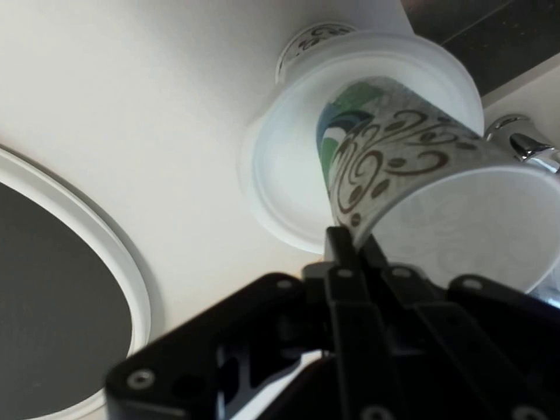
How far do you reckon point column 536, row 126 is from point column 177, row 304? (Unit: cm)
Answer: 42.5 centimeters
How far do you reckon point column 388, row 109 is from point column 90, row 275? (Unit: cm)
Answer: 35.9 centimeters
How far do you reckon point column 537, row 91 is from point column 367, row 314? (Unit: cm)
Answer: 37.7 centimeters
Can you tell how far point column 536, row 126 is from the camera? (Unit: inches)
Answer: 16.0 inches
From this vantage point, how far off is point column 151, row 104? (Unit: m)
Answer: 0.358 meters
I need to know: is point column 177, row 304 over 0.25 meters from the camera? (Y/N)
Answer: Y
